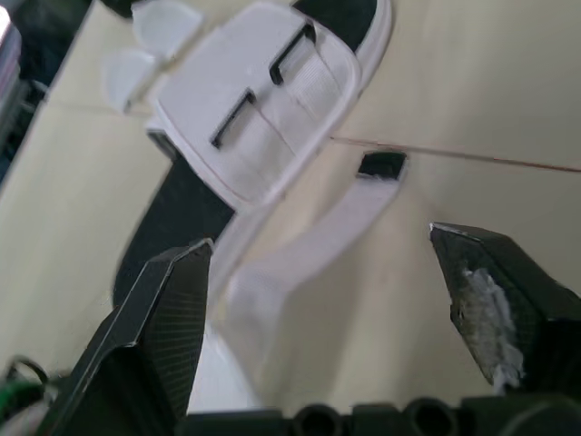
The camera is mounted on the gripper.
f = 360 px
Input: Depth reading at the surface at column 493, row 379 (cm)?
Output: 7.3 centimeters
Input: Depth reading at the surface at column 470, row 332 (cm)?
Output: 8.1 centimeters
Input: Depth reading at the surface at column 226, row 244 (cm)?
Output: 20.1 centimeters
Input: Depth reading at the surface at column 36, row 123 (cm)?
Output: 57.1 centimeters
